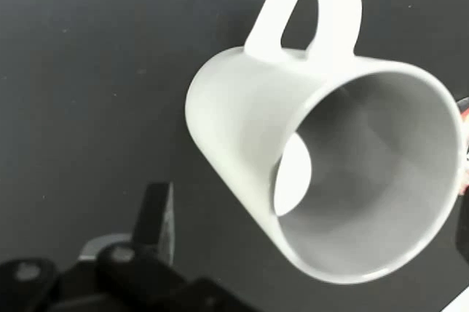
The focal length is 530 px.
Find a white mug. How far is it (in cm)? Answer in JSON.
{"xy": [324, 125], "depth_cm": 28.5}
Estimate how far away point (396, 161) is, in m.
0.237
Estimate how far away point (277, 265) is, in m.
0.352
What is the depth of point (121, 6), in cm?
27.2
